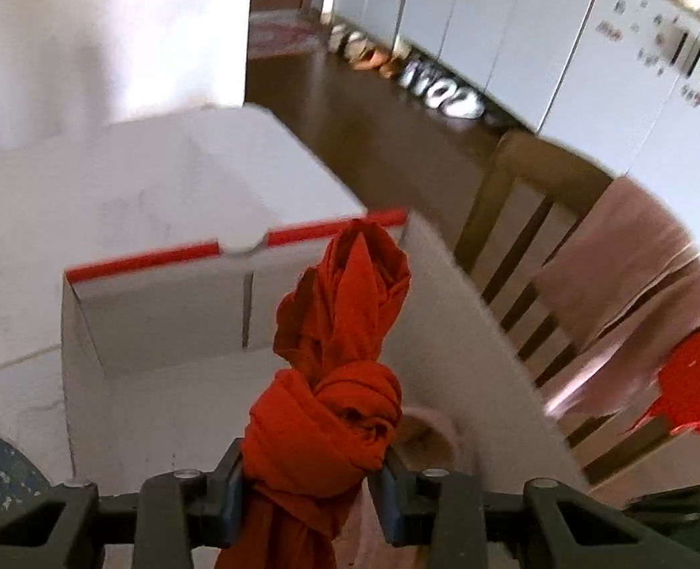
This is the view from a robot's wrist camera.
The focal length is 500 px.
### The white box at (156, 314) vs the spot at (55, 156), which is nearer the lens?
The white box at (156, 314).

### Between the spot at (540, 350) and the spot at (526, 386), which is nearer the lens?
The spot at (526, 386).

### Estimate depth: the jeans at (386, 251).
Not visible.

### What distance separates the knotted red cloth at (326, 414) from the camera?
Around 11.7 cm.

